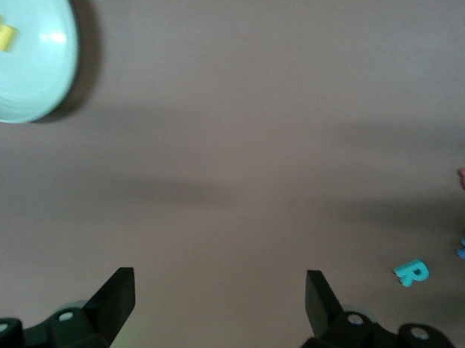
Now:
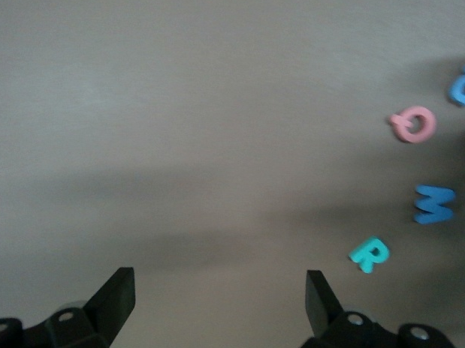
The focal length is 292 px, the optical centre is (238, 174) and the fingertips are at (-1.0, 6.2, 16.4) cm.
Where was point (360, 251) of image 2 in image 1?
[405, 269]
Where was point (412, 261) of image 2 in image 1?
[445, 285]
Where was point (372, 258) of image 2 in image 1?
[413, 276]
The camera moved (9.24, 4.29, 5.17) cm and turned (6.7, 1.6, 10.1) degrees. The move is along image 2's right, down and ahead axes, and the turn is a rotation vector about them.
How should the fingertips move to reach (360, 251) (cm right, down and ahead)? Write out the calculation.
In image 1: (405, 269)
Lens distortion: small
Corrected for the turn = (405, 269) rotated by (-6.7, -1.6, -10.1) degrees = (418, 275)
Disparity in x = 418 - 360 = 58 px
Pixels from centre = 418 - 238 = 180 px
Depth = (focal length * move right - pixels from centre * move ahead) / disparity = (292 * 9.24 - 180 * 5.17) / 58 = (2698.08 - 930.6) / 58 = 1767.48 / 58 = 30.5 cm
Right of the camera: about 12.8 cm
Down from the camera: about 8.2 cm
Offset = (right, down, depth) - fingertips = (12.8, 8.2, 30.5) - (-1.0, 6.2, 16.4) = (13.8, 2.0, 14.1) cm
Would closing now pinch that exact spot? no
